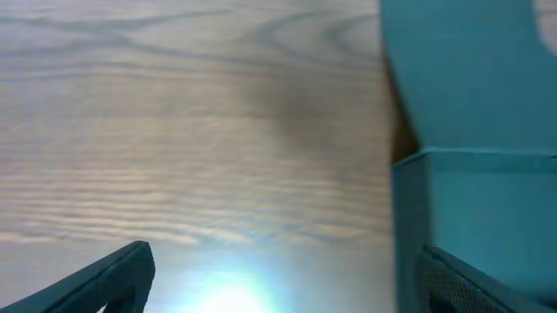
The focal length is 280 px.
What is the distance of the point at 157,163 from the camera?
330 millimetres

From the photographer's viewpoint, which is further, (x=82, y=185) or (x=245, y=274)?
(x=82, y=185)

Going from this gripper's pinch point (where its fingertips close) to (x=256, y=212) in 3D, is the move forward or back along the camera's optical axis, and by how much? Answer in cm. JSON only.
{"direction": "forward", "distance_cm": 22.2}

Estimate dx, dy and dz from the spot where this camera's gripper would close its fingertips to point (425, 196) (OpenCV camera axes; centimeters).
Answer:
(12.9, 0.1, 15.4)

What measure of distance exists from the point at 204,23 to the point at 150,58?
82 millimetres

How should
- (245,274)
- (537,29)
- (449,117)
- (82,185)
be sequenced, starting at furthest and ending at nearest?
1. (537,29)
2. (82,185)
3. (245,274)
4. (449,117)

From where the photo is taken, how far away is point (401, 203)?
29.4cm

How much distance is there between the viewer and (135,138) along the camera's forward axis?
1.104ft

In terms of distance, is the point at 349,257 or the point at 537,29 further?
the point at 537,29

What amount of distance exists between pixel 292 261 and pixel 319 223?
5.1cm

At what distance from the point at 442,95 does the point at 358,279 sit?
21.3cm

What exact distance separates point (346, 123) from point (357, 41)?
0.363 feet

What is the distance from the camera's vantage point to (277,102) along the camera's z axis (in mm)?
343

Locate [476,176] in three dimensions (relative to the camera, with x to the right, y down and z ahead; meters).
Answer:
(0.225, 0.023, 0.321)

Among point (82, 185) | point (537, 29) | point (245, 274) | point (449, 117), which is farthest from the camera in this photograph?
point (537, 29)

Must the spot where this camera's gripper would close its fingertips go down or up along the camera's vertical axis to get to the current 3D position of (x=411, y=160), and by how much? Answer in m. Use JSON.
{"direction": "up", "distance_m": 0.031}

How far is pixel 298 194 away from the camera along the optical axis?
321 mm

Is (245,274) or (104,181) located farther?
(104,181)

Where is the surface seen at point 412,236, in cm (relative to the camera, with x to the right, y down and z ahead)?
(12.7, 7.6, 26.9)

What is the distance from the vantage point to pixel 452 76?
306 mm

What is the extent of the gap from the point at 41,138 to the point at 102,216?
0.126 meters

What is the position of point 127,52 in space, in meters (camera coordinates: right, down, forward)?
(-0.196, -0.134, 0.359)

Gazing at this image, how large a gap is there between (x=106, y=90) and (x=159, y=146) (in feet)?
0.337

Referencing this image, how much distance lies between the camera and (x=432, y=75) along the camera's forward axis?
12.10 inches

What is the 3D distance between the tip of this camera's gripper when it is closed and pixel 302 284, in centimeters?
23.3

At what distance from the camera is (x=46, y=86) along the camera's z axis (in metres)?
0.352

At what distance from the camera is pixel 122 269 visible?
7.8cm
